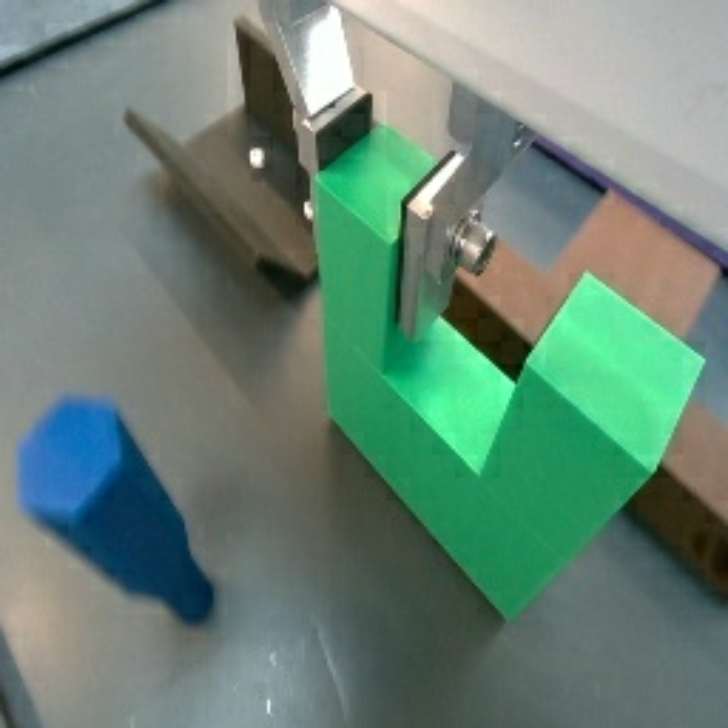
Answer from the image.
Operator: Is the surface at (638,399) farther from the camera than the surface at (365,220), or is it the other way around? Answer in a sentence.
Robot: Of the surface at (638,399) and the surface at (365,220), the more remote from the camera is the surface at (365,220).
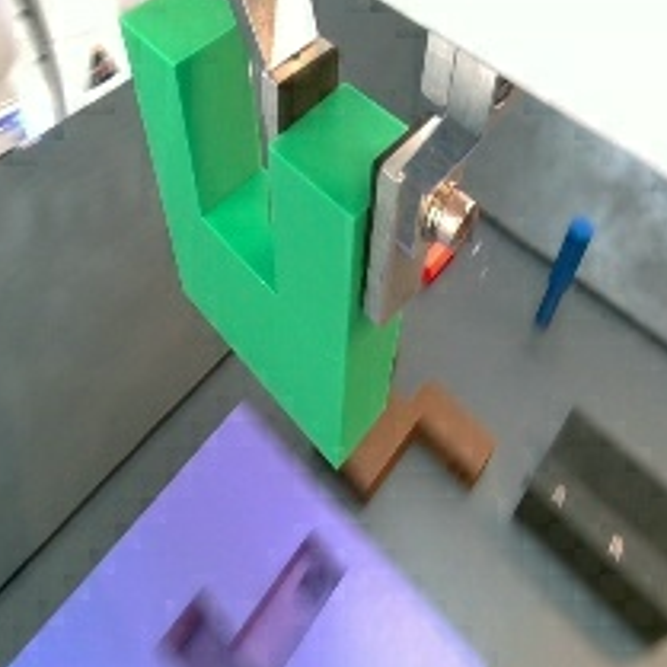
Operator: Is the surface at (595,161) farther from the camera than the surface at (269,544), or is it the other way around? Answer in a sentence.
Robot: Of the surface at (595,161) and the surface at (269,544), the more remote from the camera is the surface at (595,161).
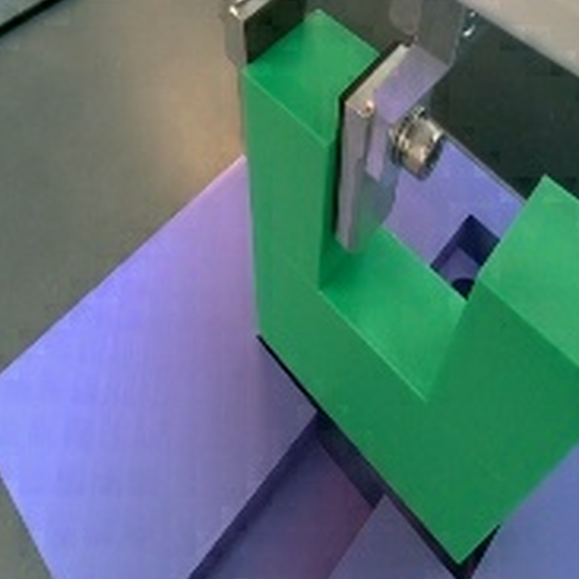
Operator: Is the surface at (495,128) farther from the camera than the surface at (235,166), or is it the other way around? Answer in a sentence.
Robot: Of the surface at (495,128) and the surface at (235,166), the more remote from the camera is the surface at (495,128).
